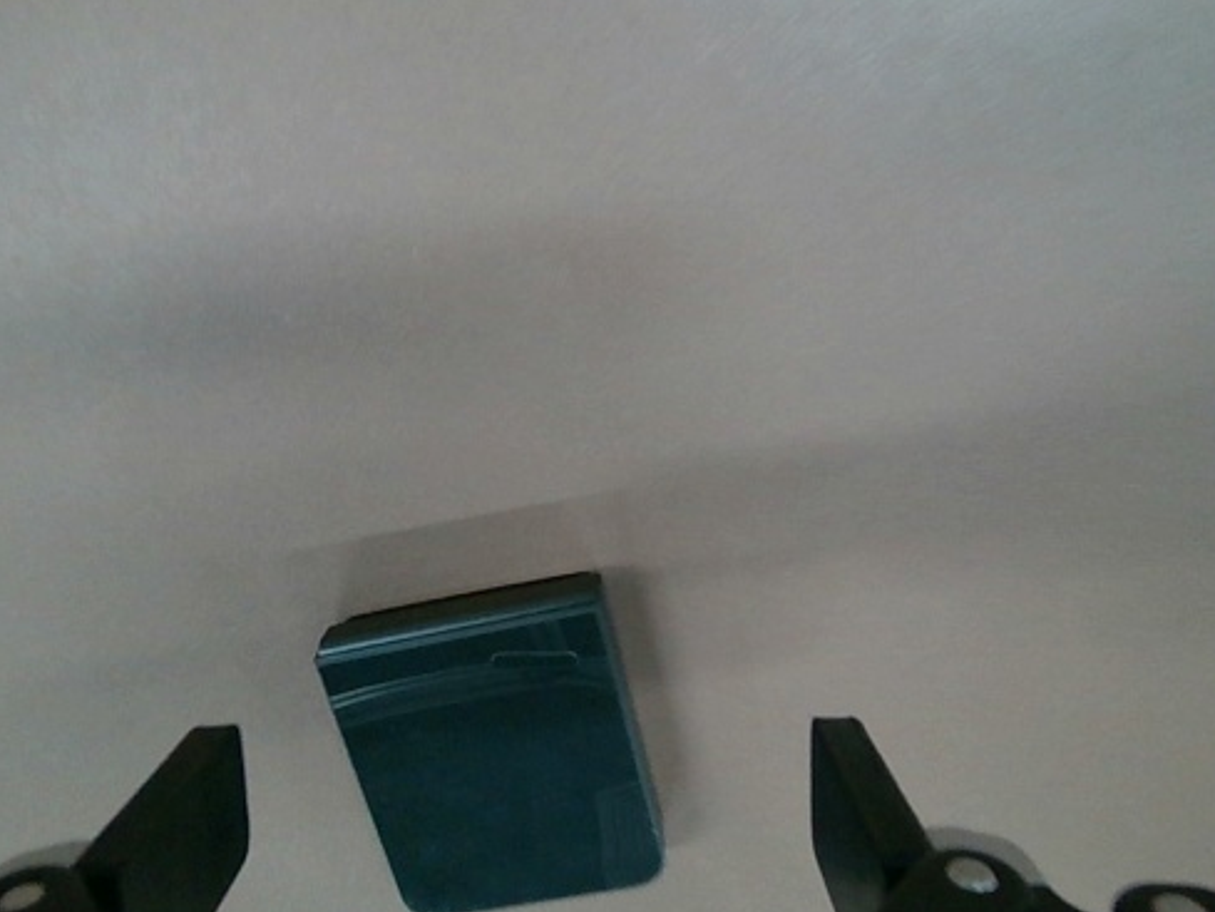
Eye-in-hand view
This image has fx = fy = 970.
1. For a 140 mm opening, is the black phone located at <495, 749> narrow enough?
Yes.
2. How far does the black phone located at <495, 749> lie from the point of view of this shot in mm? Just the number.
231
